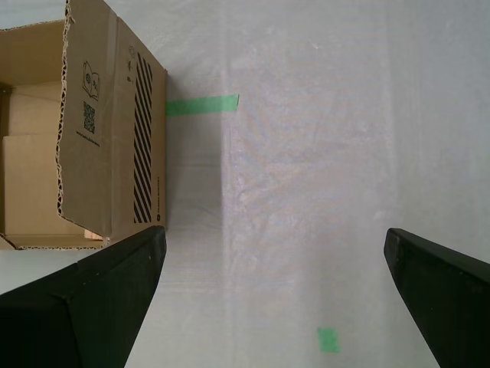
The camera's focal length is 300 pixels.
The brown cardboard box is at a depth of 190 mm.
